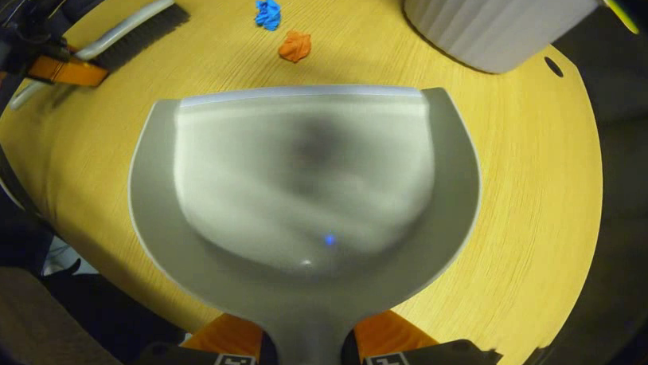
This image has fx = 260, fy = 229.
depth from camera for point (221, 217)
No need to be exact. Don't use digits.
six inches
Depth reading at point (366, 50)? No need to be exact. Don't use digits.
ten inches
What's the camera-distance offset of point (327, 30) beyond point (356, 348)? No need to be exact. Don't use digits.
seven inches
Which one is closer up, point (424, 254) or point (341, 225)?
point (424, 254)
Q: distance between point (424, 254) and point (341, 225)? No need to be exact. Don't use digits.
two inches
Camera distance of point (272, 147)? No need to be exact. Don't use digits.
six inches
